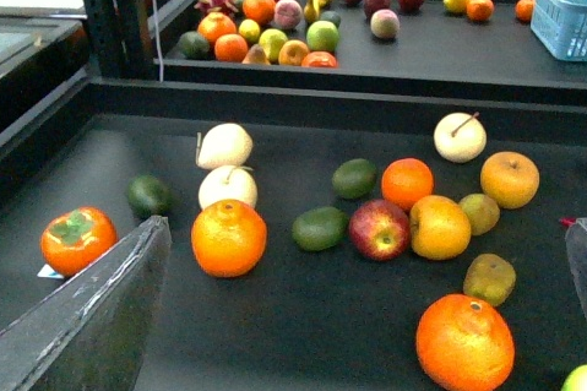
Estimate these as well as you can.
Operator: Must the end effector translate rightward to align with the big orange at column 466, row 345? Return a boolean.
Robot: True
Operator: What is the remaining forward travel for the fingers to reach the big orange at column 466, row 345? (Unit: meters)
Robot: Approximately 0.231 m
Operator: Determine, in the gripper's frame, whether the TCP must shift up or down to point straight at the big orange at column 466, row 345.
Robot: Down
